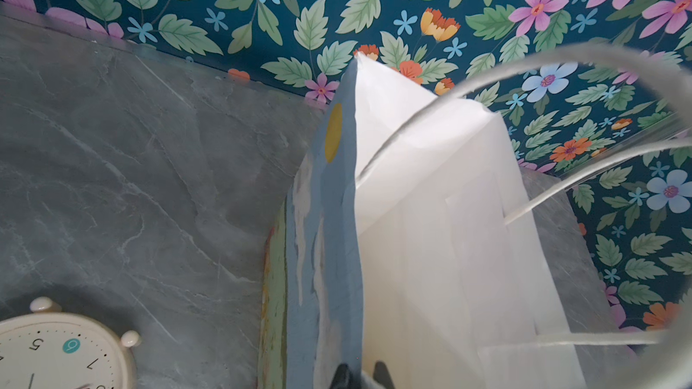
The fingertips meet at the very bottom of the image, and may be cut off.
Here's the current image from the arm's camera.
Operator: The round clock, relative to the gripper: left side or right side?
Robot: left
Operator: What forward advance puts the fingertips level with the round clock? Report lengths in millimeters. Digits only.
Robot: 92
